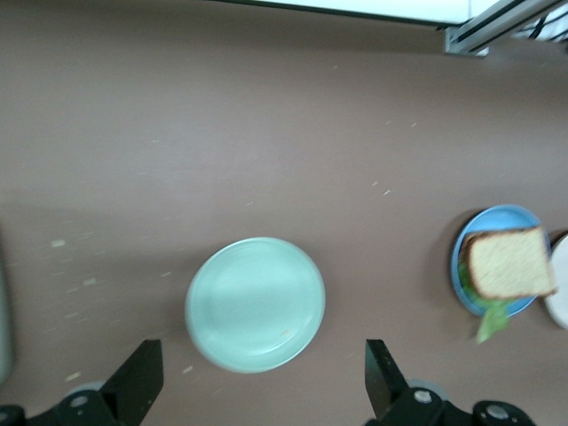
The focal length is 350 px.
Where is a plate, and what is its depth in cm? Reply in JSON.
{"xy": [255, 302], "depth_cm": 51.5}
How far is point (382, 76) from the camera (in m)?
0.550
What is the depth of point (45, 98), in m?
0.445
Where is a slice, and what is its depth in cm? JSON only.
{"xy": [508, 261], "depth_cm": 58.2}
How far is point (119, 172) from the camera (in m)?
0.470
